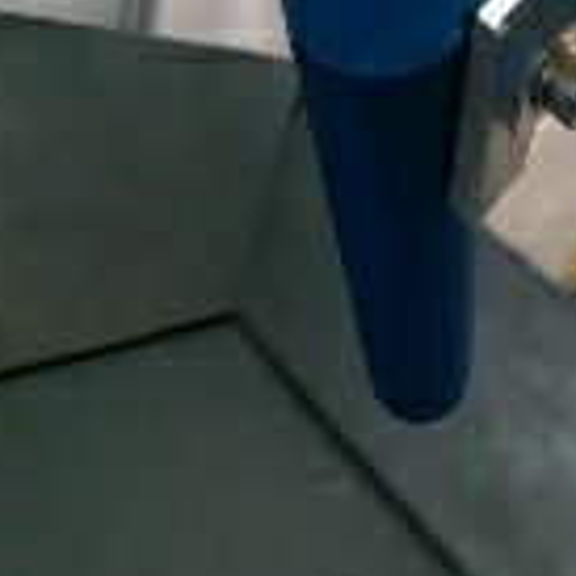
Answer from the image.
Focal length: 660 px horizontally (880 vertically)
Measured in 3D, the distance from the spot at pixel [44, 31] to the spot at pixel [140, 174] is 11.5 cm.
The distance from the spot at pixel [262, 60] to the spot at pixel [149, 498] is 38.6 cm.
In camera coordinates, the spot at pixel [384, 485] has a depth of 54.9 cm.
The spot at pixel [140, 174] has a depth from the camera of 59.1 cm.
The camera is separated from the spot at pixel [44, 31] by 54.2 cm.
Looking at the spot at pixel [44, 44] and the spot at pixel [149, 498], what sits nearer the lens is the spot at pixel [149, 498].
